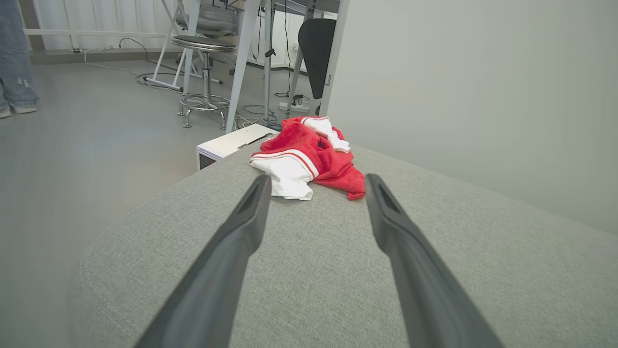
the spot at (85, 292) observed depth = 227 millimetres.
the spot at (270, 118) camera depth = 1626 millimetres.
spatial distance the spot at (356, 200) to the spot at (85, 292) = 336 millimetres.
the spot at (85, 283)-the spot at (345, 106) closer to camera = The spot at (85, 283).
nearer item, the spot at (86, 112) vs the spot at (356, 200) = The spot at (356, 200).
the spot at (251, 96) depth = 2023 millimetres.
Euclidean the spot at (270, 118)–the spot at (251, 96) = 529 millimetres.
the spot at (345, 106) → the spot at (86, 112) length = 1529 millimetres.
